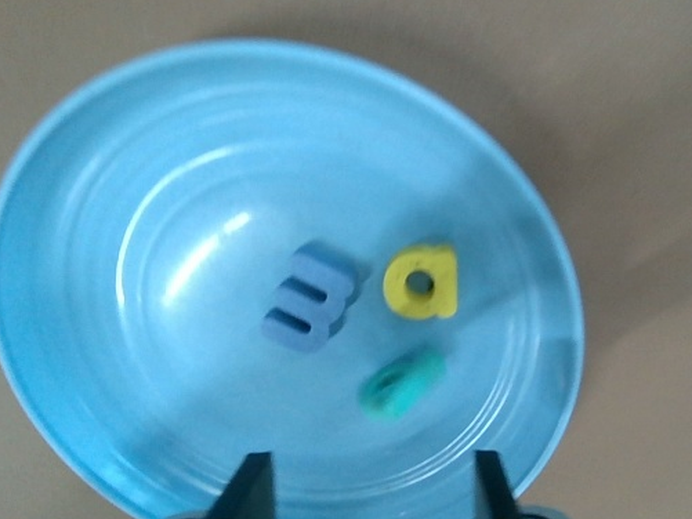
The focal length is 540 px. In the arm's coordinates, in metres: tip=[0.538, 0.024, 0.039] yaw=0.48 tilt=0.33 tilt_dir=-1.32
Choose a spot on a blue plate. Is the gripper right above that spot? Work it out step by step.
Blue plate: pixel (73, 352)
Going straight down, the gripper lands at: (387, 402)
Gap right in the picture ≈ -0.113 m
Gap up in the picture ≈ 0.021 m
Picture right, in the arm's axes = (cos(yaw), sin(yaw)) = (cos(0.48), sin(0.48)) = (0.887, 0.462)
Picture up, in the arm's axes = (-sin(yaw), cos(yaw)) = (-0.462, 0.887)
Move = gap right × picture right + gap up × picture up = -0.113 × (0.887, 0.462) + 0.021 × (-0.462, 0.887) = (-0.110, -0.034) m
Target = tip + move = (0.538, 0.024) + (-0.110, -0.034) = (0.428, -0.010) m
Length of the move = √((-0.110)² + (-0.034)²) = 0.115 m
Lined up (within 0.02 m)? 0.115 ≥ 0.02, so no
